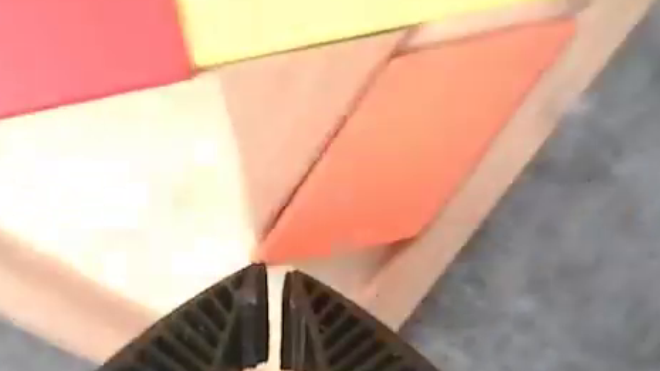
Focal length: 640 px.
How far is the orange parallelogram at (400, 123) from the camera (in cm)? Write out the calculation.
Real size: about 2.8 cm
Opposite edges: (359, 92), (468, 175)
Apparent size = sqrt((468 - 359)^2 + (175 - 92)^2) = 137 px
Distance = focal length * real size / apparent size = 640 * 2.8 / 137 = 13.1 cm
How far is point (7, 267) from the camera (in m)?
0.127
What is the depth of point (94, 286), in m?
0.134
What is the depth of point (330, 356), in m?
0.100
